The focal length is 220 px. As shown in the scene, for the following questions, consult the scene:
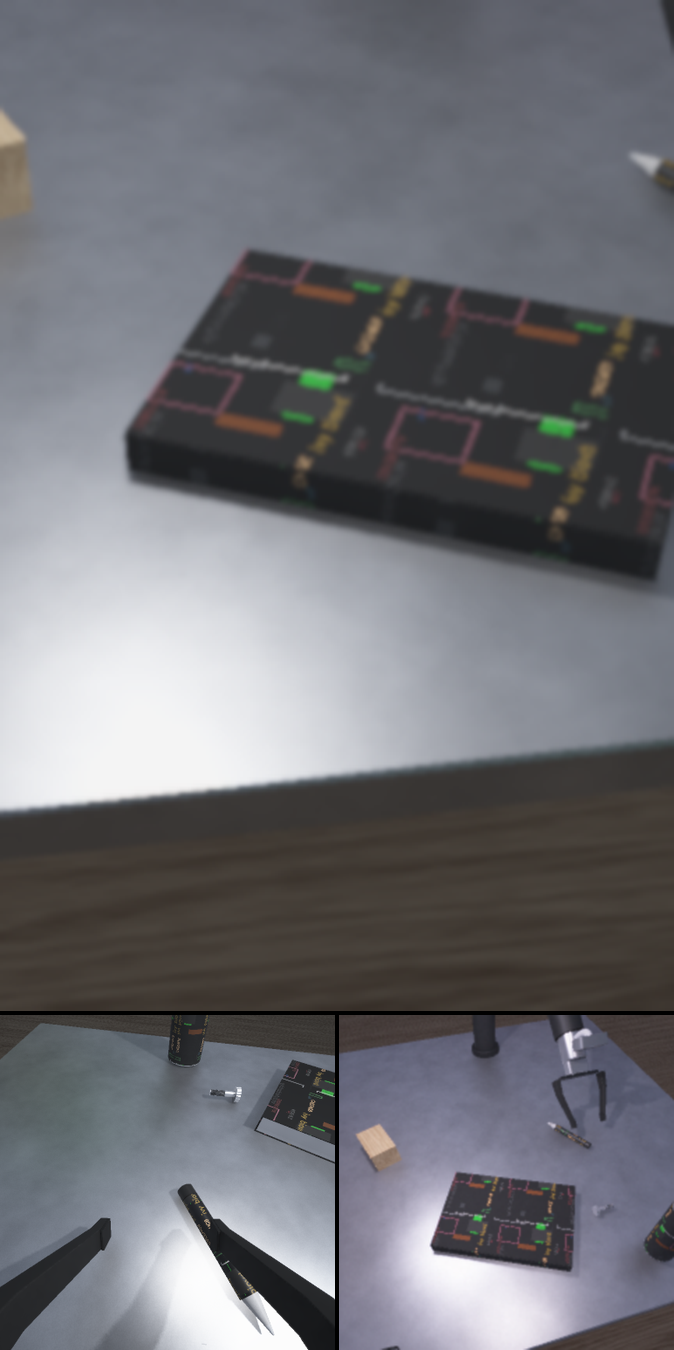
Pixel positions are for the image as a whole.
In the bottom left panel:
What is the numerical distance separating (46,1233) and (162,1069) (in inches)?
11.38

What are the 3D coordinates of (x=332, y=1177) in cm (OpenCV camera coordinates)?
(17.5, -0.6, 23.9)

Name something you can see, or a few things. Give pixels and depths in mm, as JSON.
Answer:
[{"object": "book", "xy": [327, 1117], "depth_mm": 263}, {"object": "marker", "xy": [230, 1271], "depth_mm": 158}, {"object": "bolt", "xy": [227, 1093], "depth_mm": 293}]

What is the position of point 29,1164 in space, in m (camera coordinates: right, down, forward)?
(-0.139, -0.018, 0.210)

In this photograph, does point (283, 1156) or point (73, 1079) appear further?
point (73, 1079)

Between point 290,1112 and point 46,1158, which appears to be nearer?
point 46,1158

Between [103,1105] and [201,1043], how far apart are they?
177 millimetres

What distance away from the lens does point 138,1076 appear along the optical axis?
32.1 centimetres

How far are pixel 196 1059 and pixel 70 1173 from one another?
26.4 centimetres

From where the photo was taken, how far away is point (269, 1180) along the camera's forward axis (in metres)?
0.228

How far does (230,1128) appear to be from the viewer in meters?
0.270

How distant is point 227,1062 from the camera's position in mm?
369

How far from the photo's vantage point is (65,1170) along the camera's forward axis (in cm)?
21.0

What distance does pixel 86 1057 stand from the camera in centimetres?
34.1

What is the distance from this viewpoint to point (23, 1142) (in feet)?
0.741

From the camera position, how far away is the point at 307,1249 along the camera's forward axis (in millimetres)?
188

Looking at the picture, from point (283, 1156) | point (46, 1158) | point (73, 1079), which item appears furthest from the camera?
point (73, 1079)

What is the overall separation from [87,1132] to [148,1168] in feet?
0.284
